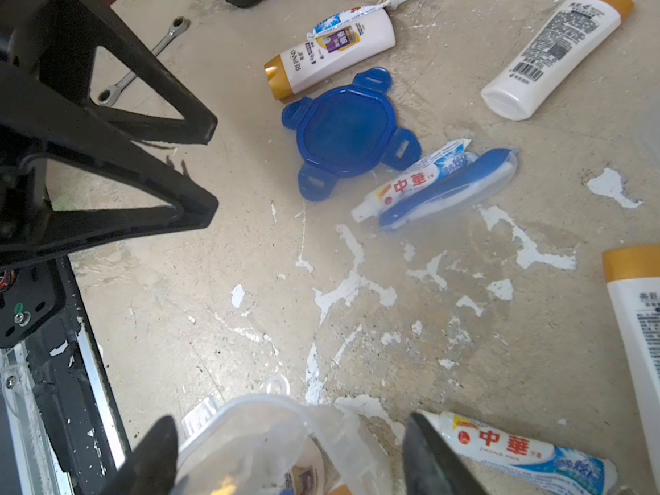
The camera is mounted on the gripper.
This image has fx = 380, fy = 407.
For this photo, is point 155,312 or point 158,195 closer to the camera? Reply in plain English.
Going with point 158,195.
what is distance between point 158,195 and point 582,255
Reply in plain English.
0.263 metres
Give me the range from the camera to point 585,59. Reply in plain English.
That's 0.312 metres.
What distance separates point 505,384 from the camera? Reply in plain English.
Looks like 0.256 metres.
